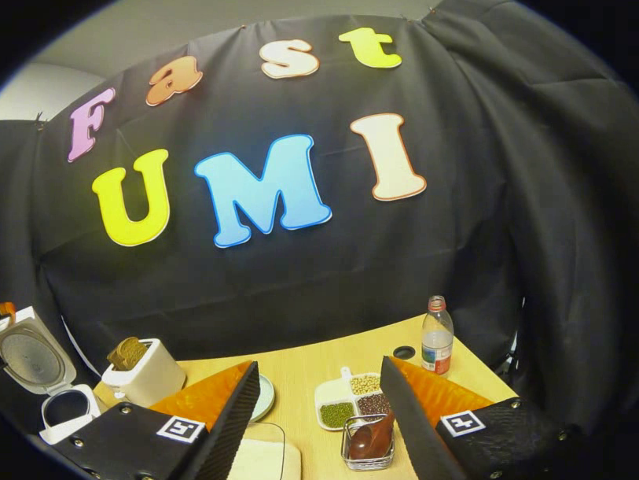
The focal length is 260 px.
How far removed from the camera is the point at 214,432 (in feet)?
0.190

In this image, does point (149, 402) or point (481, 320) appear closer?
point (149, 402)

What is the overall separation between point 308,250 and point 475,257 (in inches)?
21.83

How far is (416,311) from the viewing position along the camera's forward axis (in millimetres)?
757

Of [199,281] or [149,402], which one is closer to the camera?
[149,402]

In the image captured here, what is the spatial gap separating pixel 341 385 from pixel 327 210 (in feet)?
1.714

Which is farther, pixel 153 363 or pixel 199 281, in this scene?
pixel 199 281

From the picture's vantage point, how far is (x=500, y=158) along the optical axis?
661 millimetres

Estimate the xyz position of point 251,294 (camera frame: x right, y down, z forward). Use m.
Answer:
(-0.203, 0.184, 0.723)

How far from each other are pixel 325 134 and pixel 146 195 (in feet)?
1.938

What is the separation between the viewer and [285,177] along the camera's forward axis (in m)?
0.706

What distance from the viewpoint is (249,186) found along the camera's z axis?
69.6cm

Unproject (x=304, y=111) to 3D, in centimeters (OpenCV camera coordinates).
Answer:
(-4.4, -45.6, 69.6)

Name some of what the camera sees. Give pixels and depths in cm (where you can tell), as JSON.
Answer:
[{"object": "small plate", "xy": [265, 396]}, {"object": "clear chopstick holder", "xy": [367, 457]}, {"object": "pale board", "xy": [263, 464]}, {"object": "water bottle", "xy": [437, 339]}, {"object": "wooden table", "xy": [314, 362], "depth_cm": 59.0}, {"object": "white toaster", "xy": [148, 378], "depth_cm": 40.3}]

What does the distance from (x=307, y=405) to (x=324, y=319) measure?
34.3 cm

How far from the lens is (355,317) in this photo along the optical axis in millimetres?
757

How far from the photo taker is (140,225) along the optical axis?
25.54 inches

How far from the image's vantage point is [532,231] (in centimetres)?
58.3
